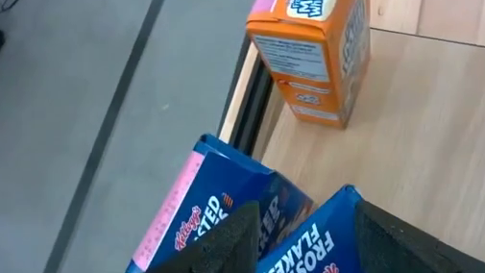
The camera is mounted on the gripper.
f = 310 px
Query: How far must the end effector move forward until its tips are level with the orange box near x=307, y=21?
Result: about 2.2 inches
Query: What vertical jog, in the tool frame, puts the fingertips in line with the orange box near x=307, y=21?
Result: up: 2.6 inches
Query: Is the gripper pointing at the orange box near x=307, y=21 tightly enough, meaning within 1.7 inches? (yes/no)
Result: no
